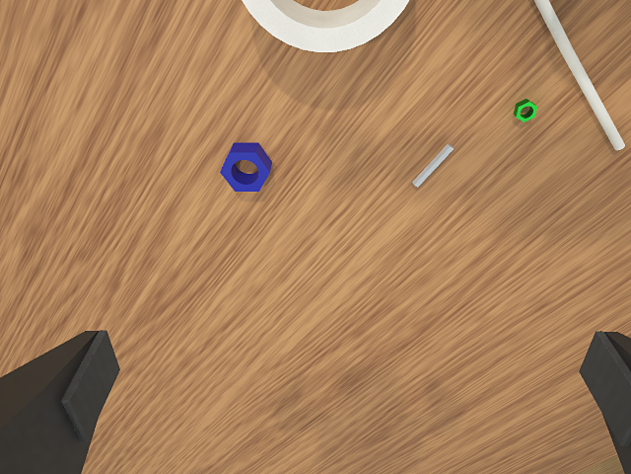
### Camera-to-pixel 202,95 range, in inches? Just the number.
13.3

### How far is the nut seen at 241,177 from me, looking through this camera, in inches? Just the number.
14.4

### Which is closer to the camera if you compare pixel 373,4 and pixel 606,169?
pixel 373,4

